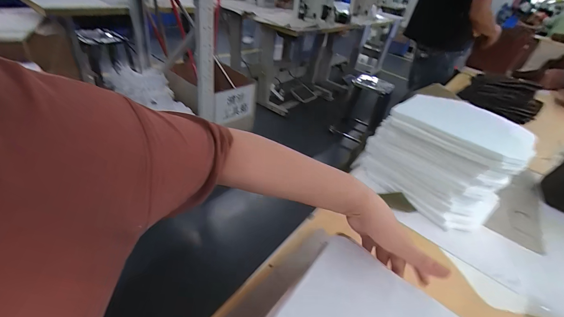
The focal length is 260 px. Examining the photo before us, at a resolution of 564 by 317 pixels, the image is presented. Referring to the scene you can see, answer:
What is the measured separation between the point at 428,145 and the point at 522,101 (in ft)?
2.76

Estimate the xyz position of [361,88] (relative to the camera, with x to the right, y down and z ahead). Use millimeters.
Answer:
(663, -589, 2215)

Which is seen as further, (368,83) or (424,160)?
(368,83)

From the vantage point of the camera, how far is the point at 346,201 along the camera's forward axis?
0.35 metres

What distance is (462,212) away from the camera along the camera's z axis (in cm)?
51.7

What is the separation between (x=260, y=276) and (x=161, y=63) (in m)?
1.64

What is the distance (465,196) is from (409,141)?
13.9cm

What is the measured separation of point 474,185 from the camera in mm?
480

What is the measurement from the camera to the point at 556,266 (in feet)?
1.59

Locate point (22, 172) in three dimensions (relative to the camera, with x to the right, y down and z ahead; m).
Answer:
(-0.151, 0.008, 0.154)

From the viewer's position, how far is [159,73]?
160.0 cm

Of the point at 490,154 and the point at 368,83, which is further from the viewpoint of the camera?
the point at 368,83

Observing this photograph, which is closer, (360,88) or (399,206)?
(399,206)

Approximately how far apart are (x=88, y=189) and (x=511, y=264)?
0.64 m

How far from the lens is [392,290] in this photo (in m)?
0.31

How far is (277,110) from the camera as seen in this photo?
7.775 ft

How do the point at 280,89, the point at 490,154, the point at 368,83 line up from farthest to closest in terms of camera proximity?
the point at 280,89 → the point at 368,83 → the point at 490,154

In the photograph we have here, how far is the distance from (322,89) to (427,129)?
2443 millimetres

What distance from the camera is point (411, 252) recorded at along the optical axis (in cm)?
31.4

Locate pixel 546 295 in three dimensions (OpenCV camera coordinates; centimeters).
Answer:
(43.3, 22.4, 43.3)

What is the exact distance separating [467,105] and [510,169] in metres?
0.20

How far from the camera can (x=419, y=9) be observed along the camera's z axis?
2.03 meters

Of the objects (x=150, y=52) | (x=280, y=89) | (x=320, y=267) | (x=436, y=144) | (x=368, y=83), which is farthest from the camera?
(x=280, y=89)
